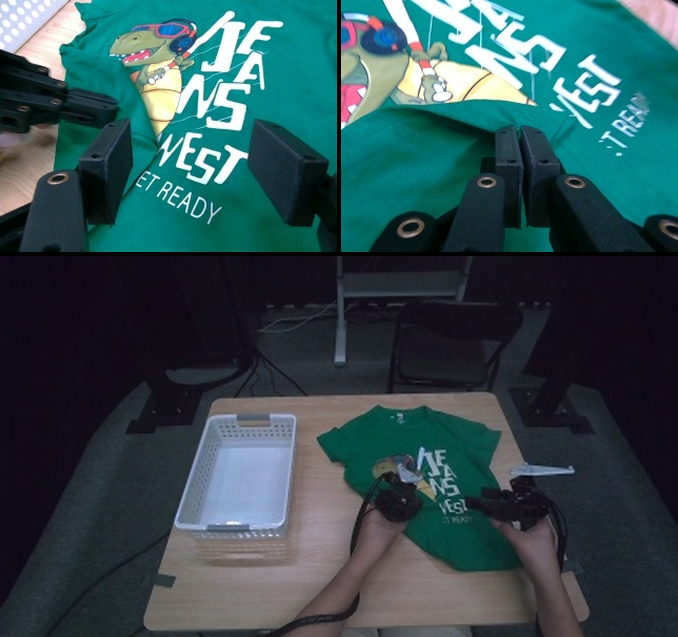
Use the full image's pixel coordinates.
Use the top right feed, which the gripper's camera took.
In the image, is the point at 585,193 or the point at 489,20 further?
the point at 489,20

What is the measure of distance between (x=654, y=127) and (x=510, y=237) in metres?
0.122

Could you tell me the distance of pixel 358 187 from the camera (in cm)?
7.9

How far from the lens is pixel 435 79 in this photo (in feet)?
0.432

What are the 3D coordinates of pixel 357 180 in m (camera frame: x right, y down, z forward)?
(-0.057, 0.020, 0.080)

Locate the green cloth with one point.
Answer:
(429, 146)

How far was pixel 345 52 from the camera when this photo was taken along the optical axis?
127 mm

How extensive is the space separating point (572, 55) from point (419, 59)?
107 millimetres

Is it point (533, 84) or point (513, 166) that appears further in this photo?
point (533, 84)

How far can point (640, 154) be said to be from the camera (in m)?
0.140

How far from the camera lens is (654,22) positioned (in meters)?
0.224

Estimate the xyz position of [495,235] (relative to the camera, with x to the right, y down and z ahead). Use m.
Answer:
(-0.003, 0.023, 0.048)

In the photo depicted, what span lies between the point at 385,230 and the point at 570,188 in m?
0.049

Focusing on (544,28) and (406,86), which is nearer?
(406,86)

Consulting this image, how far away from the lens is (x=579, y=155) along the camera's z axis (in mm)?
124

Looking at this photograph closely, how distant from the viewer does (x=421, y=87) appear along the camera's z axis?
4.99 inches

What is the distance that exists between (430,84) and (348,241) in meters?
0.085

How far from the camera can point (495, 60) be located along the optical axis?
0.493 ft
